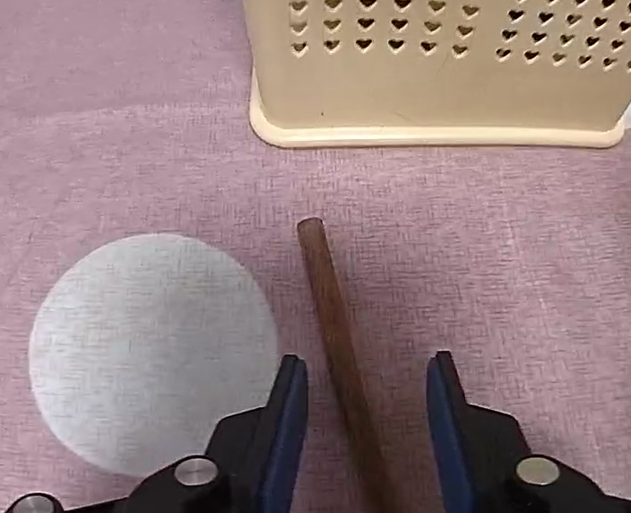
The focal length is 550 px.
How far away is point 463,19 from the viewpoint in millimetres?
130

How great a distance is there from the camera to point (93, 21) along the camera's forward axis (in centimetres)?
21.0

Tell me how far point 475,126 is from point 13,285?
6.04 inches

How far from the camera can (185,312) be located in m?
0.145

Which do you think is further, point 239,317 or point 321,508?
point 239,317

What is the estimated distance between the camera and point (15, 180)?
0.168 meters

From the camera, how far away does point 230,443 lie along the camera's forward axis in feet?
0.302

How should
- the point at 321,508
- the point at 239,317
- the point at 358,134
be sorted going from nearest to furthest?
the point at 321,508, the point at 239,317, the point at 358,134

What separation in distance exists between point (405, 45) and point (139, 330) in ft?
0.345

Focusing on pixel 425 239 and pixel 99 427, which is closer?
pixel 99 427

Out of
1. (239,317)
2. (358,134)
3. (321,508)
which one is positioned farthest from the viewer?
(358,134)

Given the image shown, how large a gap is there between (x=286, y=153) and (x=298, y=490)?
0.329ft

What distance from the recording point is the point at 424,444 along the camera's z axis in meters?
0.128

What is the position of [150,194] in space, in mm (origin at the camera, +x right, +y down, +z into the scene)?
(-51, -19, 164)

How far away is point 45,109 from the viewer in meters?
0.184

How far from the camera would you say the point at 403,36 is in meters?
0.137

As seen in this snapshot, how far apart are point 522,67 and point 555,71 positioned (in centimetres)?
1.1

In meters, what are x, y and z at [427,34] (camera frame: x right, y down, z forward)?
(0.029, -0.059, 0.136)

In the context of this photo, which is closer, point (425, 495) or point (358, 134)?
point (425, 495)

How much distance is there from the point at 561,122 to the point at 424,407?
10.4 centimetres

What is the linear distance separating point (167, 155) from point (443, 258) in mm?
92

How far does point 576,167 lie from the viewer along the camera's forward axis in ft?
0.553

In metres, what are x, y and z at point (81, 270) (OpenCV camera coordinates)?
(-0.069, 0.005, 0.152)
